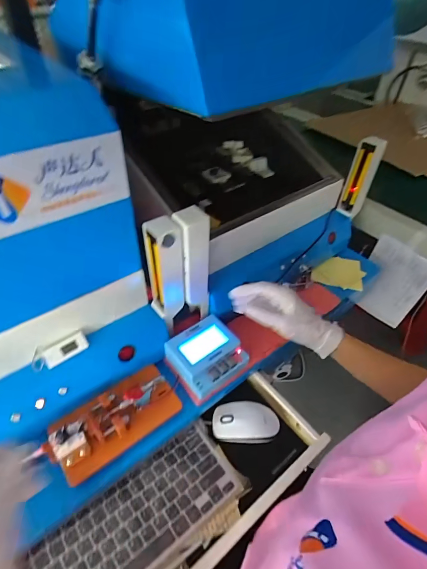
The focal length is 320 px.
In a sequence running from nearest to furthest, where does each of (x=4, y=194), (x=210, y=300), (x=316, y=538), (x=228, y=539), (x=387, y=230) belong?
(x=316, y=538), (x=4, y=194), (x=228, y=539), (x=210, y=300), (x=387, y=230)

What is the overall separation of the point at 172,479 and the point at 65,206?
0.401 meters

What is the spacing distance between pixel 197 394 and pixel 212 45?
1.417ft

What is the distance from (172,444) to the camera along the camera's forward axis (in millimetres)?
500

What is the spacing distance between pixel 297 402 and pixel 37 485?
2.307 ft

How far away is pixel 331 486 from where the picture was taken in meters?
0.253

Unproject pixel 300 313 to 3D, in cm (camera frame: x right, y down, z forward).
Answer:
(12.3, 4.1, 45.5)

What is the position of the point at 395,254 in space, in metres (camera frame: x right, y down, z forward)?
(0.418, -0.069, 0.744)

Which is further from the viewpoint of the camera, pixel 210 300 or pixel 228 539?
pixel 210 300

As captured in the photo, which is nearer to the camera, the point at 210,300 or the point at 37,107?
the point at 37,107

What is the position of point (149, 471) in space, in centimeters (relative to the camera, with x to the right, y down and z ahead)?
(-9.4, 27.4, 47.5)

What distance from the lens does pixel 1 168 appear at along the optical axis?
0.290m

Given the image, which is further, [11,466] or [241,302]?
[241,302]

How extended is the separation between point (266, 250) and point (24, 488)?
501 mm

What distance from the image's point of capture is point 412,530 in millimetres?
132

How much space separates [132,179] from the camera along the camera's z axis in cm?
52.5

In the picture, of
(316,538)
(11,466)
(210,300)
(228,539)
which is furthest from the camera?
(210,300)

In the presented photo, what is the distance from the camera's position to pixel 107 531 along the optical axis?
1.404 feet

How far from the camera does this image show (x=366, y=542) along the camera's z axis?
0.176 meters

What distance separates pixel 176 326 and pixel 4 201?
0.358 metres

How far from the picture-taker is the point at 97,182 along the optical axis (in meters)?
0.353

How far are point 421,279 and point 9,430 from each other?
816 millimetres

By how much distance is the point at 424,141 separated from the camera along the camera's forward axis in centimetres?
101.3
